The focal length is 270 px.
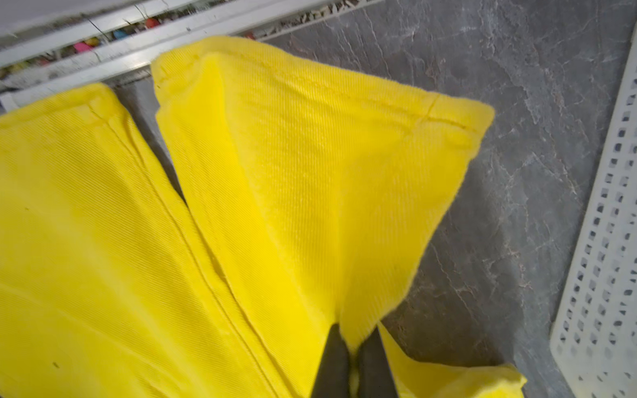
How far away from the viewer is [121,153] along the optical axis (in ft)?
0.651

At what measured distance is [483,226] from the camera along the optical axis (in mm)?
212

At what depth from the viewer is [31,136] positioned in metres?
0.199

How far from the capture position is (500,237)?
214 mm

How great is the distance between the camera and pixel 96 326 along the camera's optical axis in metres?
0.226

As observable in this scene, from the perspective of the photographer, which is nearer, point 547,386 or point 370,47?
point 370,47

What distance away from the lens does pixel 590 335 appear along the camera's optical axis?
0.182 meters

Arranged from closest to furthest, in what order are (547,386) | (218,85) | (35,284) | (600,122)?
(218,85), (600,122), (35,284), (547,386)

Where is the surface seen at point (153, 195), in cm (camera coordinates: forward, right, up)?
(20.4, -11.4, 0.3)

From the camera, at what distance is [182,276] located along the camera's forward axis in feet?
0.696

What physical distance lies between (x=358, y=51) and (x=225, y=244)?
0.157 m

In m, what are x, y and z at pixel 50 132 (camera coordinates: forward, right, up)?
(0.198, -0.175, 0.042)

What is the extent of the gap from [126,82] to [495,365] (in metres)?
0.379

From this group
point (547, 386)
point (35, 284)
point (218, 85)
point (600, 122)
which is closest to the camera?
point (218, 85)

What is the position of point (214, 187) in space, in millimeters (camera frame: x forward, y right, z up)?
(194, -70, 8)

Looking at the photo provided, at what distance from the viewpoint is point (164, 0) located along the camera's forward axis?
0.733 ft

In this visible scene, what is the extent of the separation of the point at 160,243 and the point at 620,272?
0.314 meters

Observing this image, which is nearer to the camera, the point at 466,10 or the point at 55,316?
the point at 466,10

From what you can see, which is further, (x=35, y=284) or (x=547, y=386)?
(x=547, y=386)

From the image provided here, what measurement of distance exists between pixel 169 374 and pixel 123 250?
0.316 feet

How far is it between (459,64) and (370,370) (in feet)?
0.641

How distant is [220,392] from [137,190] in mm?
155

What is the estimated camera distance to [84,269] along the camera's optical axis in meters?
0.216
